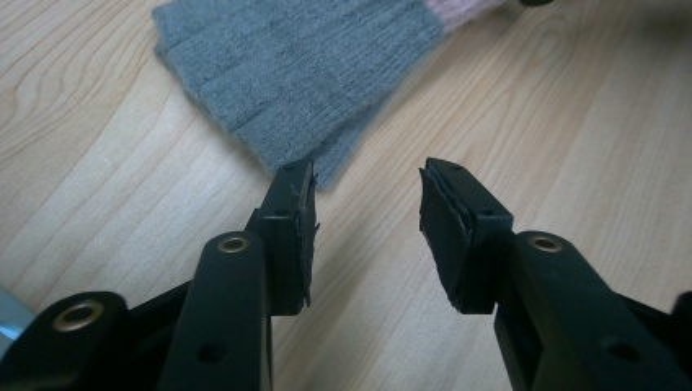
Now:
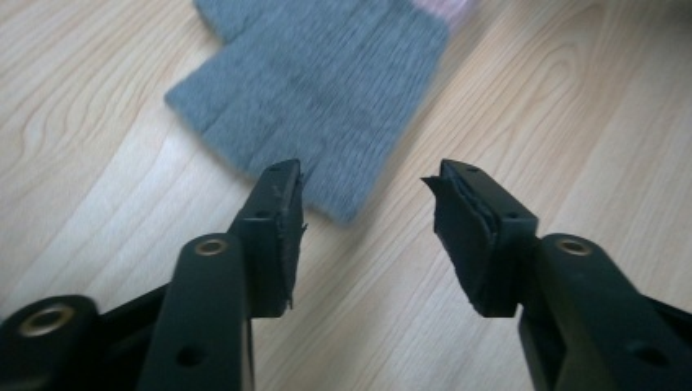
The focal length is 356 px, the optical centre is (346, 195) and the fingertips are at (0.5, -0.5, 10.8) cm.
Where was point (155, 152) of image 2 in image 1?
[157, 111]
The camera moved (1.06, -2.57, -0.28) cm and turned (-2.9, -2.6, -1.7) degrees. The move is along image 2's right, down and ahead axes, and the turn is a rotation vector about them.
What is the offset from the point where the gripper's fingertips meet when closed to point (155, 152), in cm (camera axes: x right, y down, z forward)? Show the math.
Same point in image 1: (157, 111)
Lens distortion: small
With the camera's turn undone = (157, 111) rotated by (2.9, 2.6, 1.7) degrees = (178, 89)
Disparity in y = 89 - 152 = -63 px
Pixels from centre = 89 - 195 = -106 px
Depth = (focal length * move down - pixels from centre * move ahead) / disparity = (356 * (-2.57) - (-106) * (-0.28)) / (-63) = (-914.92 - 29.68) / (-63) = -944.6 / (-63) = 15.0 cm
Right of the camera = (x - centre x) * depth / focal length = (155 - 346) * 15.0 / 356 = -8.0 cm
Down from the camera = (y - centre y) * depth / focal length = (152 - 195) * 15.0 / 356 = -1.8 cm
Offset = (right, down, depth) - fingertips = (-8.0, -1.8, 15.0) - (0.5, -0.5, 10.8) = (-8.5, -1.3, 4.2) cm
Is that point where the fingertips would close? no
